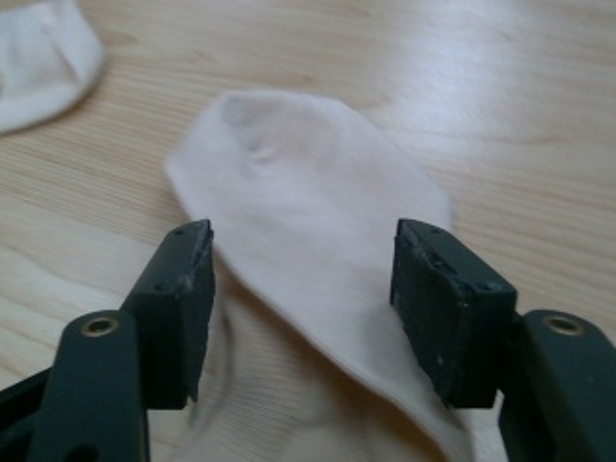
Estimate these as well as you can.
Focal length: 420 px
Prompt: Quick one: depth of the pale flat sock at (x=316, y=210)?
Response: approx. 12.3 cm

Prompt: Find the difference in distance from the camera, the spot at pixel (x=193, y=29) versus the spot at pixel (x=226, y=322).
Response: approx. 7.8 cm

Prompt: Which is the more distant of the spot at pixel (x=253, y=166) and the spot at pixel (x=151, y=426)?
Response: the spot at pixel (x=253, y=166)

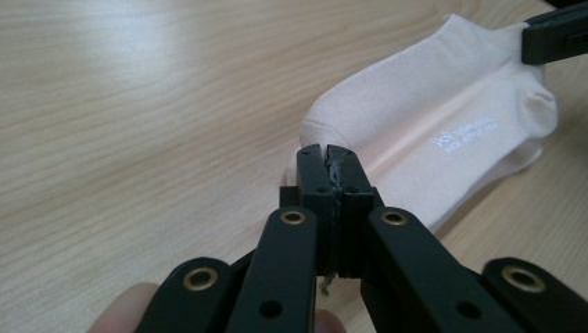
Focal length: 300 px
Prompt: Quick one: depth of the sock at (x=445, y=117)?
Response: approx. 14.9 cm

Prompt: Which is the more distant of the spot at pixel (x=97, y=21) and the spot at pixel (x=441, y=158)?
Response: the spot at pixel (x=97, y=21)

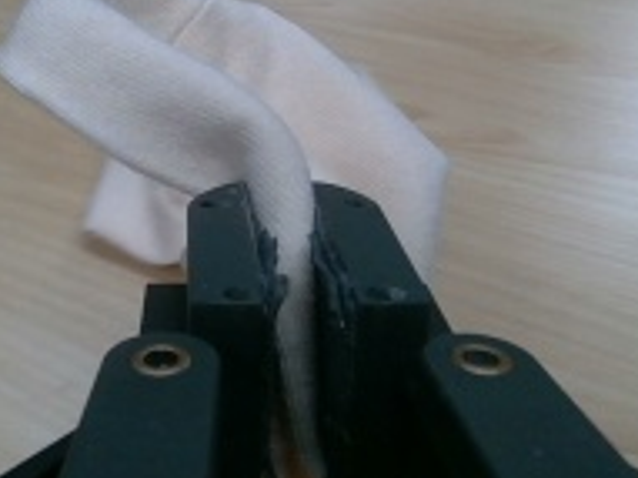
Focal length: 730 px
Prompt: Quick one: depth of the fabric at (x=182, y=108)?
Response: approx. 12.6 cm

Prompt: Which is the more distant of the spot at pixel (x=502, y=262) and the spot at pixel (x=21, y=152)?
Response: the spot at pixel (x=21, y=152)

